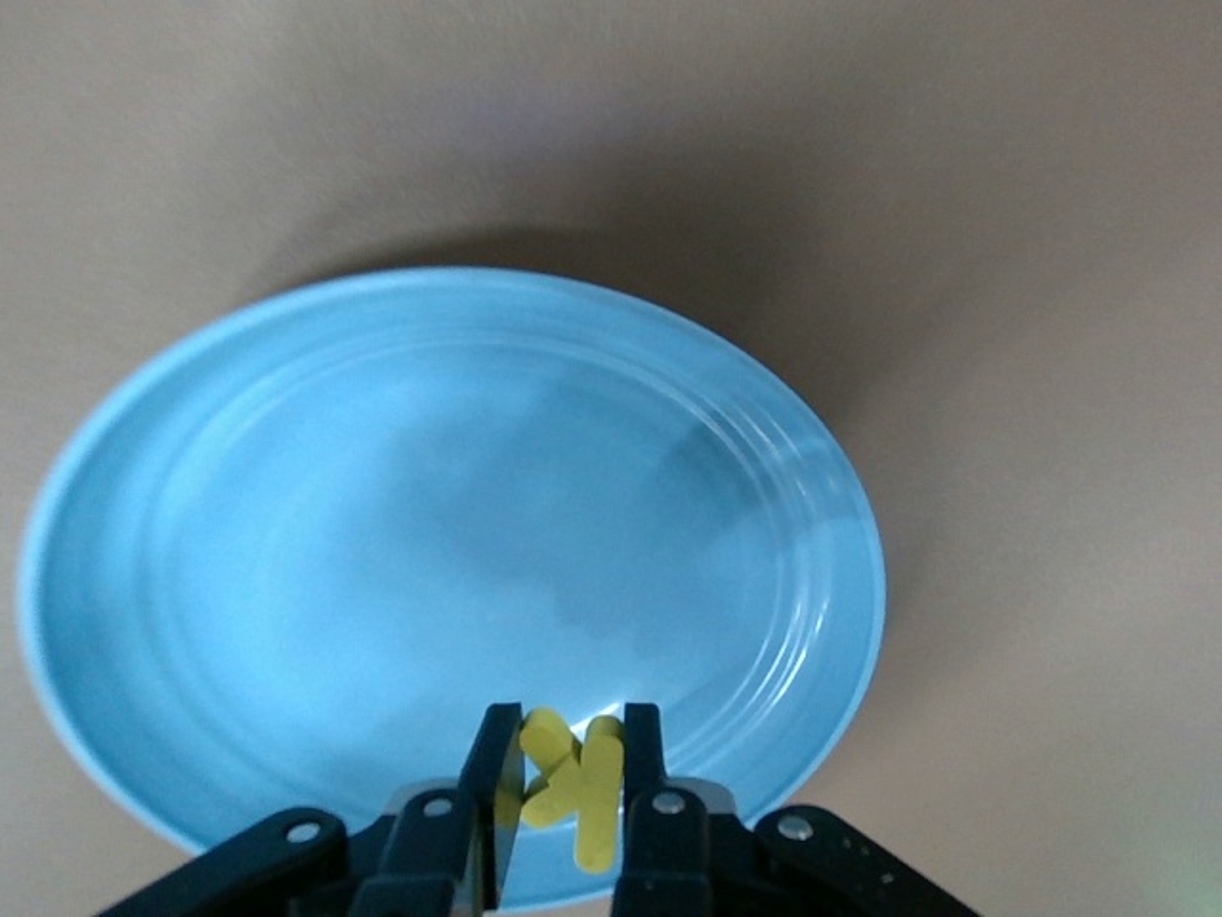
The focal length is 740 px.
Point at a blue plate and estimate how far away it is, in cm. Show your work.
Location: (396, 501)
Opposite edges: (21, 575), (875, 528)
Size in the image = √((875 - 21)² + (575 - 528)²) = 855 px
Actual size ≈ 18.2 cm
Depth = focal length × actual size / size in the image = 740 × 18.2 / 855 = 15.8 cm
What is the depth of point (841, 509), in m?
0.170
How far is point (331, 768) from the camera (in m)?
0.207
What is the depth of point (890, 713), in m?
0.237
